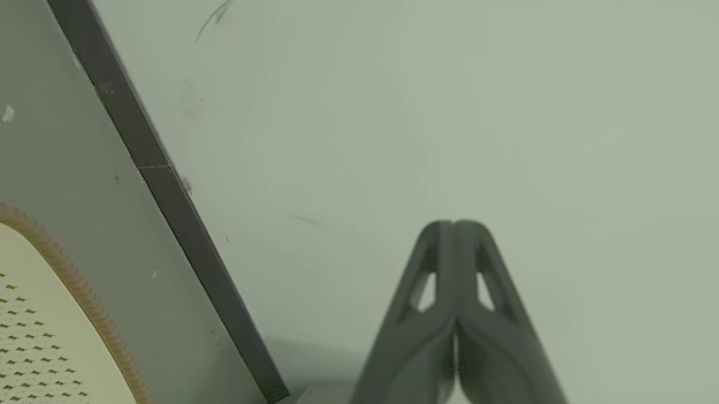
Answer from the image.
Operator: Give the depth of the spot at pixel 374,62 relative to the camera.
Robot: Around 55.2 cm.
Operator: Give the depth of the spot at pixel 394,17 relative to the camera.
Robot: Around 52.0 cm.
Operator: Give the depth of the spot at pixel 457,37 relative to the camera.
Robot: Around 51.3 cm.
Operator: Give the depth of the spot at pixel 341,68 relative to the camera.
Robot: Around 56.6 cm.
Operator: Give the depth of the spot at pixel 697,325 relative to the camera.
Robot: Around 59.9 cm.
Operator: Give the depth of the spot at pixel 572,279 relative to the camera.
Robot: Around 61.2 cm.
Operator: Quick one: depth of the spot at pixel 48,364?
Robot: Around 46.8 cm.
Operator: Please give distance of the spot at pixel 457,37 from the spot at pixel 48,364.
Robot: Around 41.9 cm.
